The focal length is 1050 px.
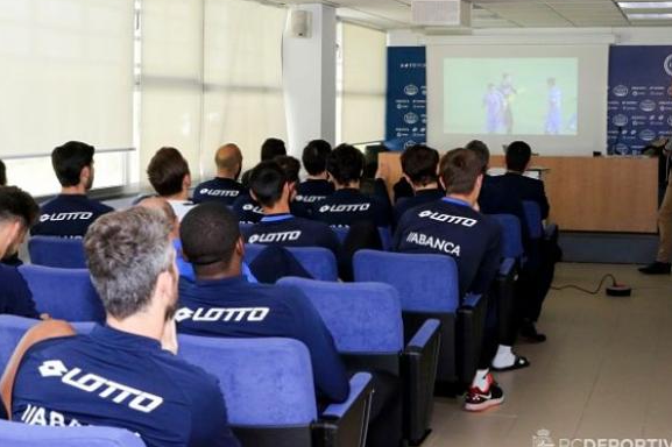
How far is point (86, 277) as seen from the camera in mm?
3880

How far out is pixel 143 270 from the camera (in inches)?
81.3

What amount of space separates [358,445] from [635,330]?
4454mm

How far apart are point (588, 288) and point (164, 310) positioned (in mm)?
7267

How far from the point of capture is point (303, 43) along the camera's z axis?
1165cm

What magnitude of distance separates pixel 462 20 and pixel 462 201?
20.5ft

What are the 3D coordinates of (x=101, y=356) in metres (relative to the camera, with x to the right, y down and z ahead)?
(-0.46, 0.26, 2.05)

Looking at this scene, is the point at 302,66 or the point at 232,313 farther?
the point at 302,66

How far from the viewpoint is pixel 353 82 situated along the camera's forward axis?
1425 cm

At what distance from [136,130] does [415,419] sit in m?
5.84

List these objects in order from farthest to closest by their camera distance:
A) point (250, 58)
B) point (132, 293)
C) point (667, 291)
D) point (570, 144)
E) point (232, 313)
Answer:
point (570, 144) > point (250, 58) > point (667, 291) > point (232, 313) > point (132, 293)

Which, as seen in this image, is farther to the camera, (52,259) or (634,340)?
(634,340)

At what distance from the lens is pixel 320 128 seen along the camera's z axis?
457 inches

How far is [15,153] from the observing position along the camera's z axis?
737 cm

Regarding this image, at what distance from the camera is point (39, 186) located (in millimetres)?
7991

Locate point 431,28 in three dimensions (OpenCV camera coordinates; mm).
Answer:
(1144, -2337, 12605)

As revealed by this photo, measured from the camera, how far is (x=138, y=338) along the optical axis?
6.74ft

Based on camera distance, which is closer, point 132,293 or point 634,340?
point 132,293

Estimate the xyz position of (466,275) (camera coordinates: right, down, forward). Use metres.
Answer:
(0.59, 0.23, 4.75)

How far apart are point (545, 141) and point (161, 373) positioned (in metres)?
12.4

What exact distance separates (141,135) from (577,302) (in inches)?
156

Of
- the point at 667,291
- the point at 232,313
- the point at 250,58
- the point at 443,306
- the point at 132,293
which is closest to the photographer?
the point at 132,293

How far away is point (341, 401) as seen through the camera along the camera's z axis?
305 cm
